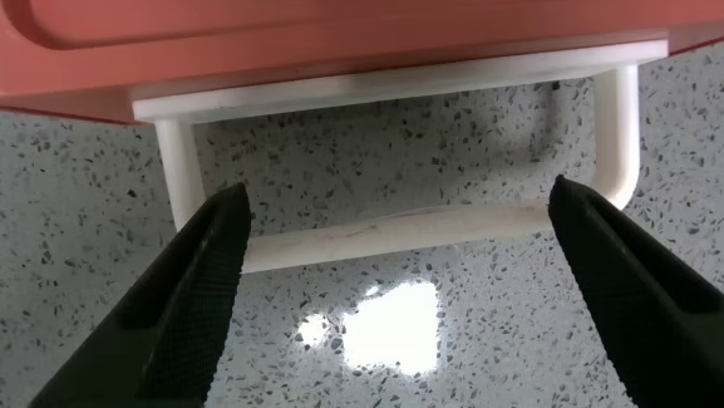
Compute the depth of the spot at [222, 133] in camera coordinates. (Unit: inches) Its depth is about 6.4 in.
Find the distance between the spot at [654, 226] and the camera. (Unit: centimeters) It's about 18.0 cm away.
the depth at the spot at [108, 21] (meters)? Maybe 0.084 m.
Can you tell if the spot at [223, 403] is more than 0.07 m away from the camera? Yes.
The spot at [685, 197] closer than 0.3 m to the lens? Yes.
